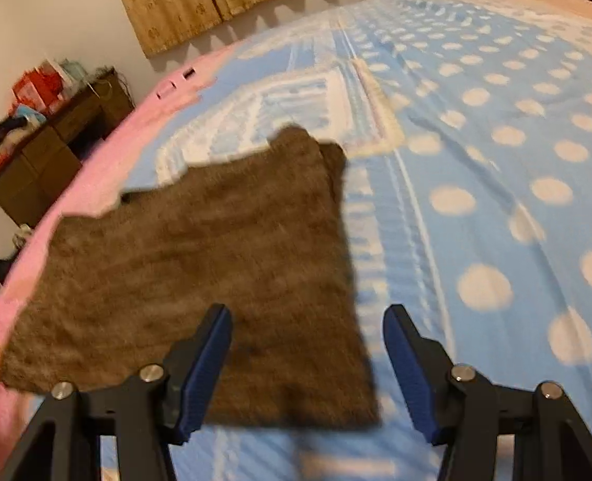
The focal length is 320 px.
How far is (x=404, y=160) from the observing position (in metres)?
0.230

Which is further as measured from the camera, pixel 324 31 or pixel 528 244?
pixel 324 31

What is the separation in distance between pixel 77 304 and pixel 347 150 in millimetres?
294

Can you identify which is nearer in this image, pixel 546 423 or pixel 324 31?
pixel 546 423

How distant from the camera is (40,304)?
11.13 inches

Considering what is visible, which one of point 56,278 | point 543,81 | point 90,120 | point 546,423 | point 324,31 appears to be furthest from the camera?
point 90,120

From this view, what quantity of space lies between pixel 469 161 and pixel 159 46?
2.103 metres

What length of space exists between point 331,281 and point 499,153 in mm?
157

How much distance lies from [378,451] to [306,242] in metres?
0.128

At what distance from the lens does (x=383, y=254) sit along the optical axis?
180 millimetres

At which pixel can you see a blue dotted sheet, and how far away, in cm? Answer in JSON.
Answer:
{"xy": [549, 187], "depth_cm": 15.9}

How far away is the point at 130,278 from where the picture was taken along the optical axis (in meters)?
0.248

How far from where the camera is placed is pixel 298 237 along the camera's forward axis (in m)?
0.205

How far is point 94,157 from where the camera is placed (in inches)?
25.49

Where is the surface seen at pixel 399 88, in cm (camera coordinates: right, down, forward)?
(11.4, -16.8, 31.1)

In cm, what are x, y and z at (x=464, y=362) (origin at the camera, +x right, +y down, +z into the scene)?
(7.5, 5.5, 12.2)

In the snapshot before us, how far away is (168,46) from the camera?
163.4 cm

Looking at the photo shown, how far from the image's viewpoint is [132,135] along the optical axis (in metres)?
0.612
